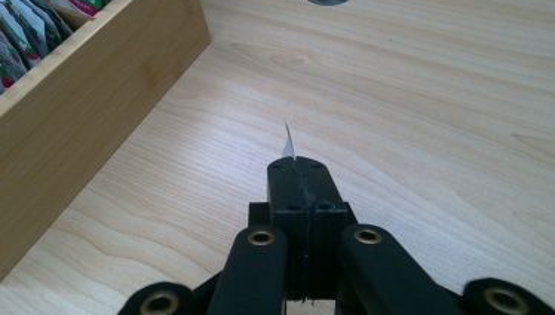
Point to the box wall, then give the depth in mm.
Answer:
(70, 122), 186 mm

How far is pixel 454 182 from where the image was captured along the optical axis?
7.86 inches

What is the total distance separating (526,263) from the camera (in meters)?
0.174

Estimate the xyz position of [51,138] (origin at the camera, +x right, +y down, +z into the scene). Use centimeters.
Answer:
(-12.9, -1.1, 17.8)

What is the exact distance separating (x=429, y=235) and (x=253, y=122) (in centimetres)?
13.3

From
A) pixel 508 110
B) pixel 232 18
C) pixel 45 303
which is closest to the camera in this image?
pixel 45 303

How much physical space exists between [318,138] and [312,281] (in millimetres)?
149

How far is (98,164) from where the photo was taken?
0.709 ft

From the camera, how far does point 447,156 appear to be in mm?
209

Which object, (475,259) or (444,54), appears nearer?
(475,259)

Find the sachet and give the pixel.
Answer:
(288, 141)

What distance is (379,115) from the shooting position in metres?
0.228

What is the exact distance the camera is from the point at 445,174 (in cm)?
20.3

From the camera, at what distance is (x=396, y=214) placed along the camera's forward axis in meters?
0.191

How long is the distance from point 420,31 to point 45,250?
31.5 cm

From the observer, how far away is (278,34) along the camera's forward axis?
0.277m

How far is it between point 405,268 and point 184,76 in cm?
23.8

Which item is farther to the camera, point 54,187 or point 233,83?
point 233,83

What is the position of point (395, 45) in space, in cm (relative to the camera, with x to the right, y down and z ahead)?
(9.5, -9.0, 26.2)
